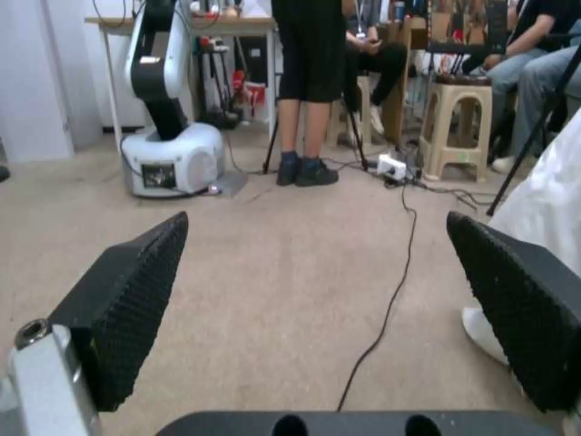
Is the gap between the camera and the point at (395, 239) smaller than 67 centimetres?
no
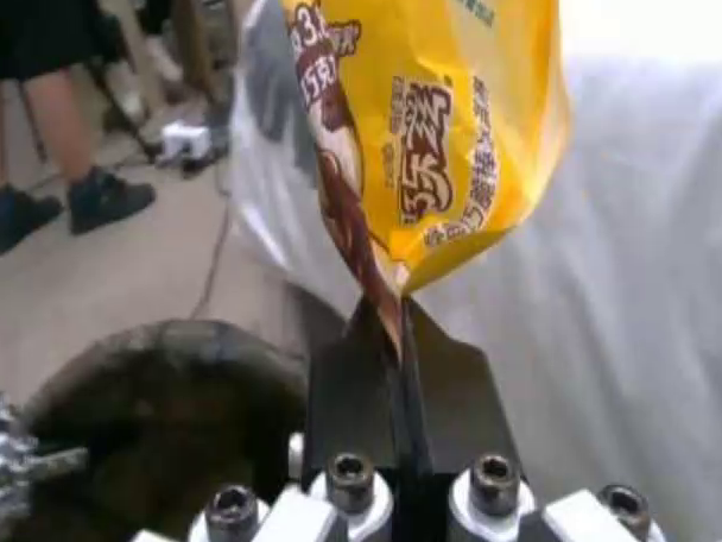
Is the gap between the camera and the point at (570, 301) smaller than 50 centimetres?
yes
